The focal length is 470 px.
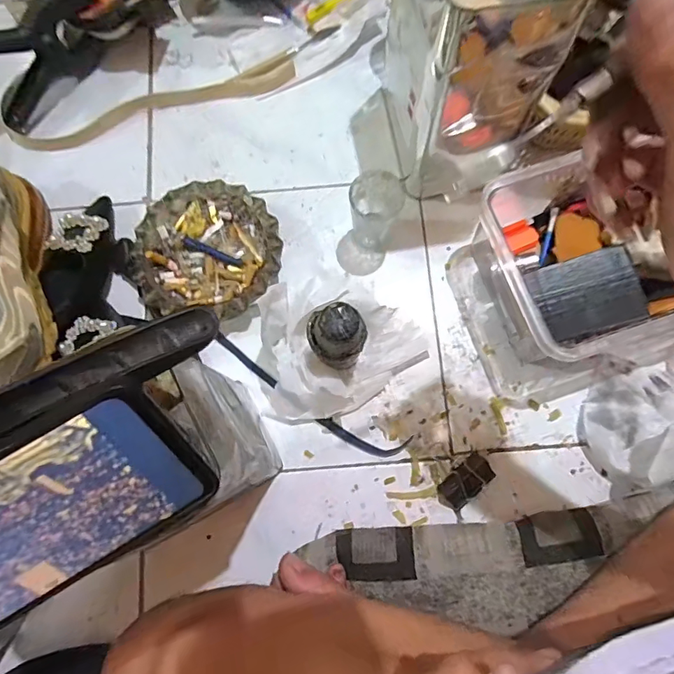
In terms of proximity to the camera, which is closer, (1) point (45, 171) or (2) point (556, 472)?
(2) point (556, 472)

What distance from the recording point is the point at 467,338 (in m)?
0.48

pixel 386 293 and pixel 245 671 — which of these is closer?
pixel 245 671

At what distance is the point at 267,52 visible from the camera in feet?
1.85

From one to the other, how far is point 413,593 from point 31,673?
314 millimetres

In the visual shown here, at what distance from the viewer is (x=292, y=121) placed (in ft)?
1.78

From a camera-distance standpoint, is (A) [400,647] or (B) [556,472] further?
(B) [556,472]

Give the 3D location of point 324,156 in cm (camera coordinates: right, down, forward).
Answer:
(-1.4, -20.3, 53.3)

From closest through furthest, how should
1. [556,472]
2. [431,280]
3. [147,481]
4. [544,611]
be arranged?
1. [147,481]
2. [544,611]
3. [556,472]
4. [431,280]

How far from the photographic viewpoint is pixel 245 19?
57.3 centimetres

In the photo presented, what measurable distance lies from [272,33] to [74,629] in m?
0.66

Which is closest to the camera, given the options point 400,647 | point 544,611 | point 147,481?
point 147,481

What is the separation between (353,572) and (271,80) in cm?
52.8

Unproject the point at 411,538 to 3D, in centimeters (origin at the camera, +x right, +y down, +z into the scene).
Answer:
(6.5, 17.6, 41.3)

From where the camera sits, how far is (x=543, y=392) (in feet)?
1.53

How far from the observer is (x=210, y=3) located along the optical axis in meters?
0.58

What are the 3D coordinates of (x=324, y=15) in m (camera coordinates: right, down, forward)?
(-0.015, -0.384, 0.564)

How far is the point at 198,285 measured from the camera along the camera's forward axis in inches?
18.78

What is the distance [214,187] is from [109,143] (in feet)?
0.55

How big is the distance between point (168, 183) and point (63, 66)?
195 millimetres

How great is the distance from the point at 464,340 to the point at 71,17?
54.8 centimetres

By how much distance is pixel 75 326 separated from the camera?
46.4 centimetres

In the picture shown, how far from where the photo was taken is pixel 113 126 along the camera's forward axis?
0.56 meters
